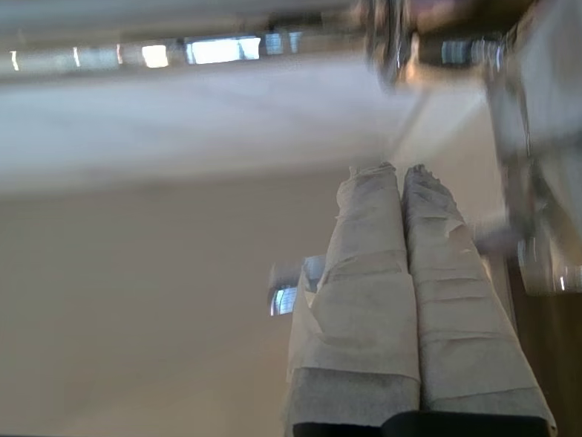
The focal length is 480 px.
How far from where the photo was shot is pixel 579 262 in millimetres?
122

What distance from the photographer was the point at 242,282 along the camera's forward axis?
0.549m

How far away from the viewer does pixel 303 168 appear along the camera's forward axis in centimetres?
54.6

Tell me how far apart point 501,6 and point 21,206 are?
0.583 metres

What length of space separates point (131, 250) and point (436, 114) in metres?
0.368

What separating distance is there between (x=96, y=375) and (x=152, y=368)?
61 mm

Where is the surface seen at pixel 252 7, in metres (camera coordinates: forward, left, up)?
(0.130, 0.010, 0.057)

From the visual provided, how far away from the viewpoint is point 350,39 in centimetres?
13.7

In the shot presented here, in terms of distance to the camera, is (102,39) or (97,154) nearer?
(102,39)

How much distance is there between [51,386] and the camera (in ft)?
1.814

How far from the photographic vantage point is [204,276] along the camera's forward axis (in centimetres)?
55.2

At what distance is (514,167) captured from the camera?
0.137 m

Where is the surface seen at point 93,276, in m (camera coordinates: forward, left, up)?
(0.563, 0.218, -0.065)

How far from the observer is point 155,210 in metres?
0.565

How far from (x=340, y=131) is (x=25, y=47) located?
32.7 centimetres

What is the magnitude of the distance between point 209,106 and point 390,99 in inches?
5.56

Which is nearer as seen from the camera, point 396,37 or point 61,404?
point 396,37

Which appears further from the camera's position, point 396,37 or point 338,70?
point 338,70

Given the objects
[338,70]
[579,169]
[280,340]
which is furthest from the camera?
[280,340]

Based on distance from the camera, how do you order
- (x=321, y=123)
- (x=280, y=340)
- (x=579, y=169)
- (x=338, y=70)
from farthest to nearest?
(x=280, y=340) > (x=321, y=123) > (x=338, y=70) > (x=579, y=169)

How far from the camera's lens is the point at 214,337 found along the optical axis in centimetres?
54.4

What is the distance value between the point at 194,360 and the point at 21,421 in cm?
19.3

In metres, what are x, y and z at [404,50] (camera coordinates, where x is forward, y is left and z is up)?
(0.132, -0.032, 0.048)
